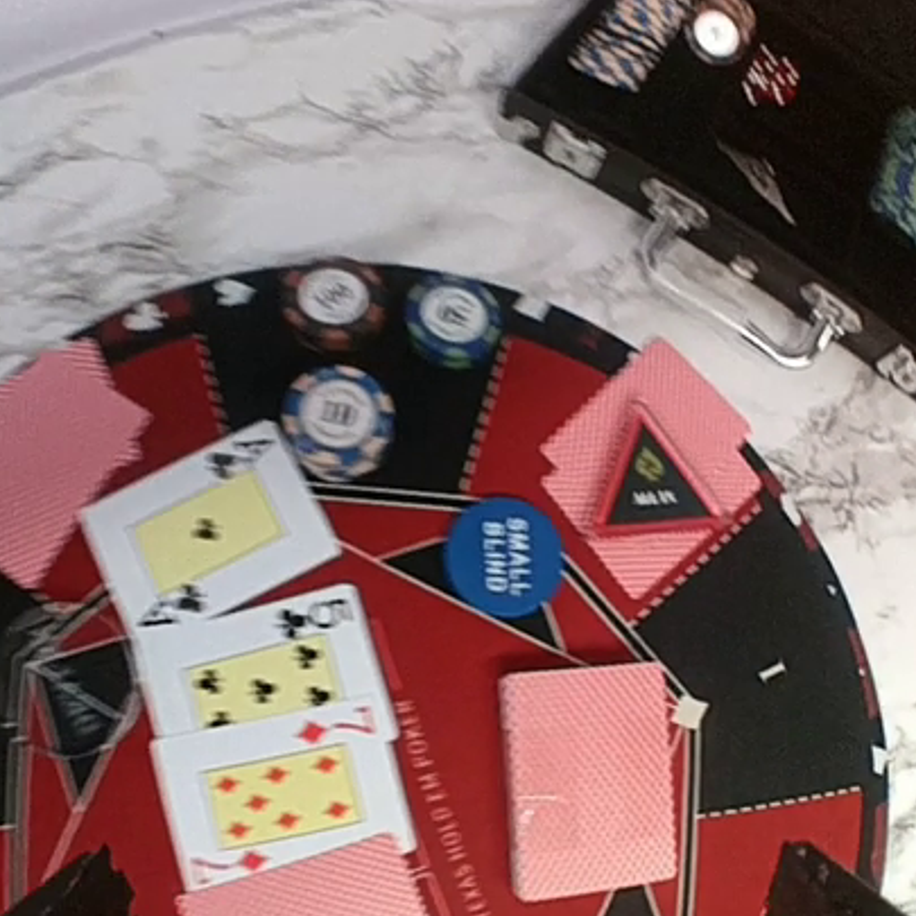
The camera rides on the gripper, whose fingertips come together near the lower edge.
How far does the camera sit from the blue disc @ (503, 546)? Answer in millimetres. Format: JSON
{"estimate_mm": 304}
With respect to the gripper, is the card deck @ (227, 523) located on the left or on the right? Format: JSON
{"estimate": "left"}
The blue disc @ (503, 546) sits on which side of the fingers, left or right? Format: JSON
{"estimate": "right"}
